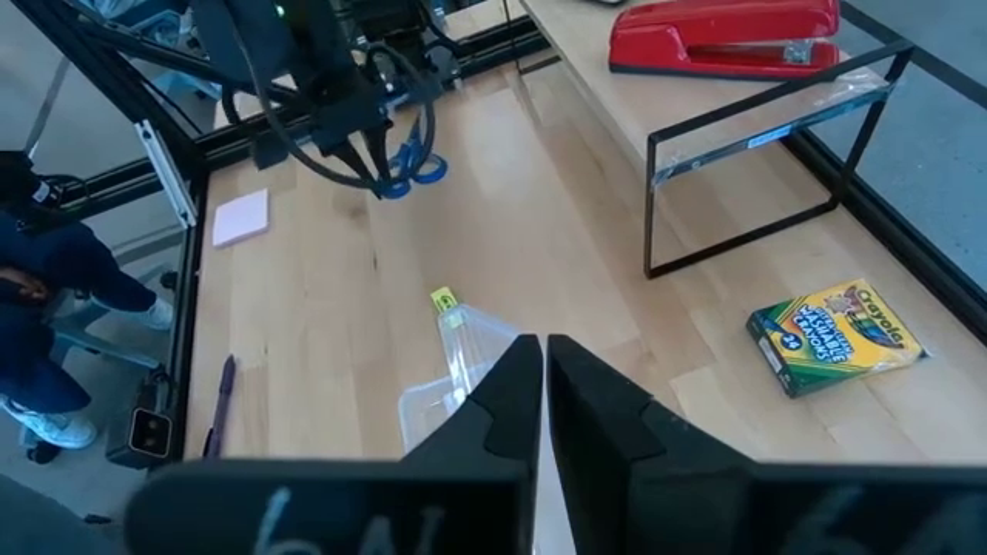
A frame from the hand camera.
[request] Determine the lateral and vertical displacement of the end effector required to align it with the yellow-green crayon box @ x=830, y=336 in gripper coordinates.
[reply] 27.1 cm to the right, then 13.3 cm down
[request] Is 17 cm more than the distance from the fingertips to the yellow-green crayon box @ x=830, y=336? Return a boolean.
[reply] false
